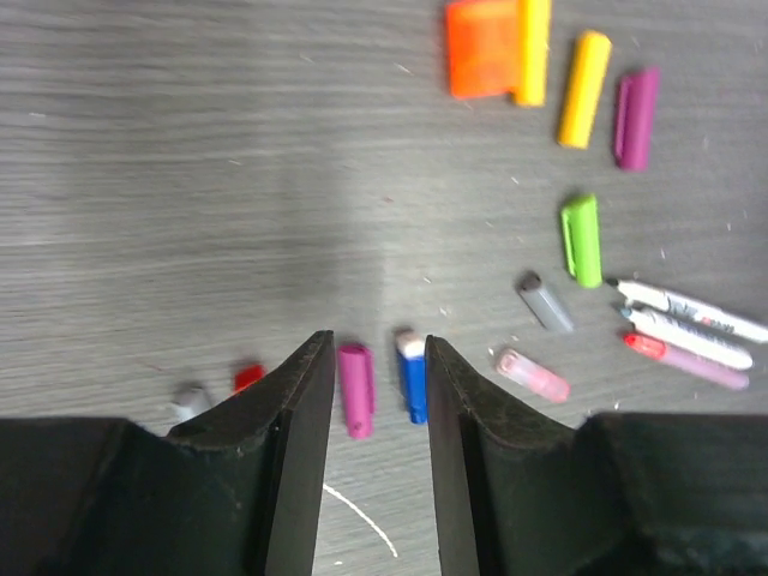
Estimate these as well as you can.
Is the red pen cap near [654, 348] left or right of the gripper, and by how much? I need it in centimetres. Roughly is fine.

14 cm to the right

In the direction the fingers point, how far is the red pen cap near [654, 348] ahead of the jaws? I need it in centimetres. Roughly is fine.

approximately 5 cm

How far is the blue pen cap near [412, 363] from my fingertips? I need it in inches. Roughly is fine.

approximately 2 in

